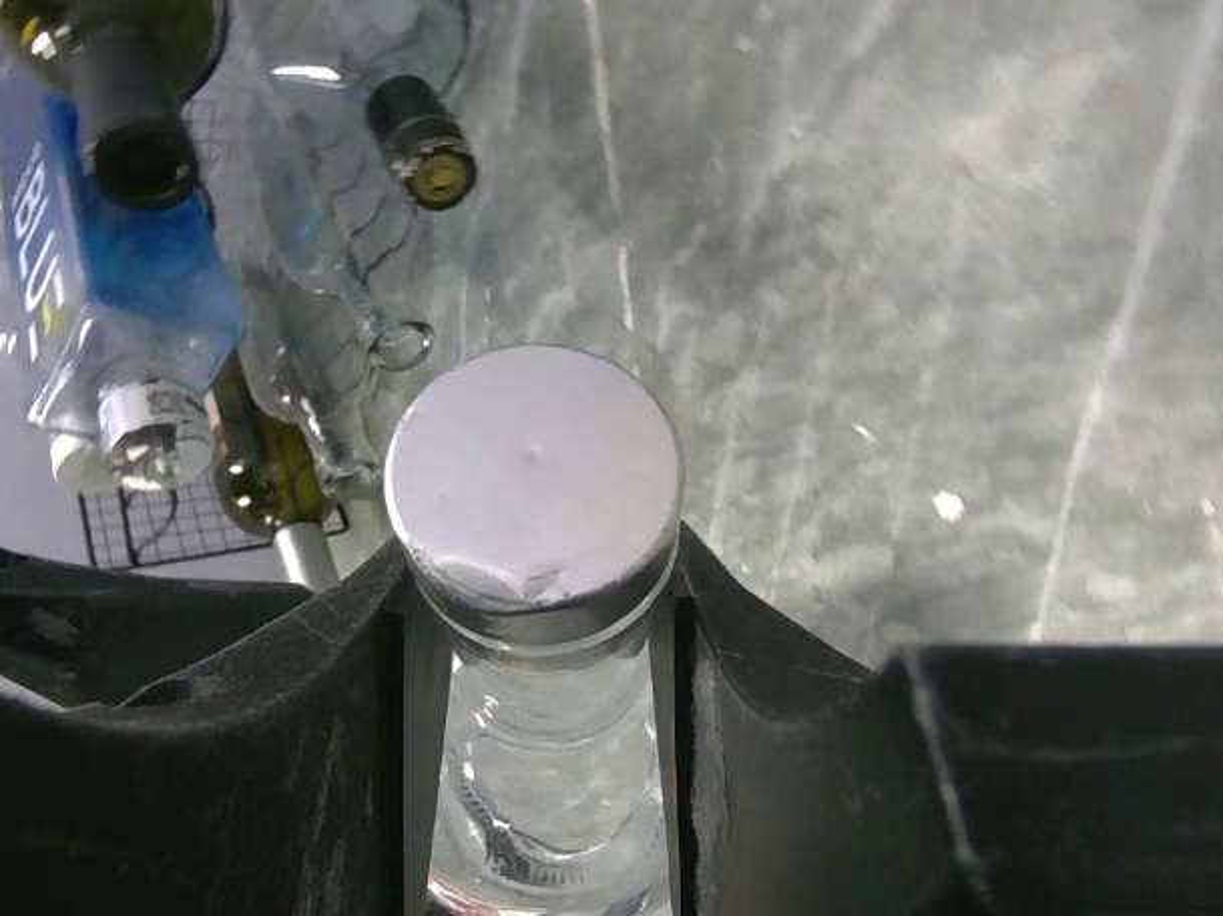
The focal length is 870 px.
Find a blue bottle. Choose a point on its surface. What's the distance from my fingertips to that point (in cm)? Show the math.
Where the fingertips would meet: pixel (560, 539), depth ≈ 14.9 cm
Blue bottle: pixel (131, 304), depth ≈ 29.6 cm
Ahead = object depth − fingertip depth = 29.6 − 14.9 = 14.7 cm
Right of the fingertips ≈ -15.2 cm
Down from the fingertips ≈ -6.2 cm
Total distance = √(ahead² + right² + down²) = √(14.7² + (-15.2)² + (-6.2)²) = 22.0 cm
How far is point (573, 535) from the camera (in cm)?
9.5
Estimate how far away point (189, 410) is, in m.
0.292
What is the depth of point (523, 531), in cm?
9.5
